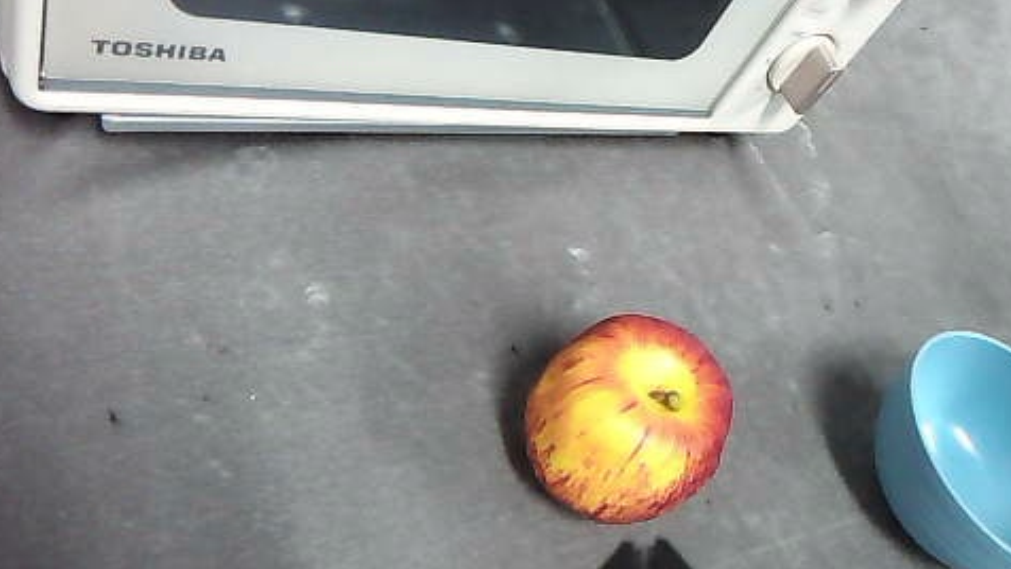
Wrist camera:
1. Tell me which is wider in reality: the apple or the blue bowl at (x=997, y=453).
the blue bowl
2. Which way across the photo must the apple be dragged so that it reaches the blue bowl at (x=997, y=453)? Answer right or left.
right
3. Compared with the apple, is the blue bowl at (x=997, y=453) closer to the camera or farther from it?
farther
